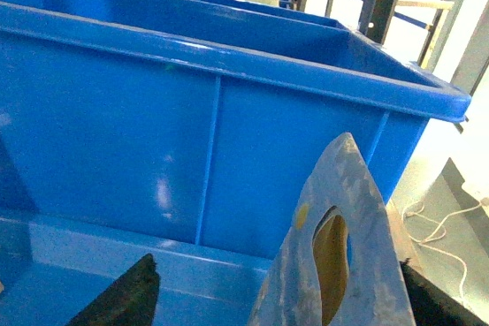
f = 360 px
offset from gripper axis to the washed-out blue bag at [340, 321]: Right: 0.6 inches / down: 0.1 inches
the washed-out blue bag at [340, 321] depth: 3.4 inches
